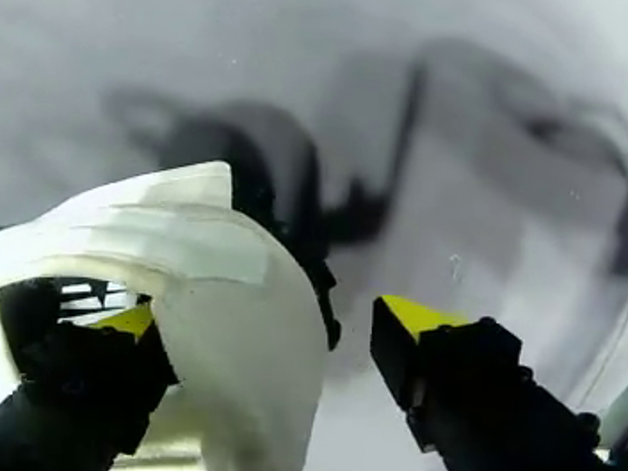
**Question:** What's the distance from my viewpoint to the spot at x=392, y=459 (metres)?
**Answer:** 0.224 m

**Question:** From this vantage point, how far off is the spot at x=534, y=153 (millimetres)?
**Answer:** 197 mm

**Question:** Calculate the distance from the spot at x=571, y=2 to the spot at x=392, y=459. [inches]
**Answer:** 13.5 in

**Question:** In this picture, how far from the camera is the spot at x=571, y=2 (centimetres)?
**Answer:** 18.7 cm

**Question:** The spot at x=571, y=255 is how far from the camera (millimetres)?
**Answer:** 227 mm

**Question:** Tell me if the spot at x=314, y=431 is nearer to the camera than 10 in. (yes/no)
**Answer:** yes

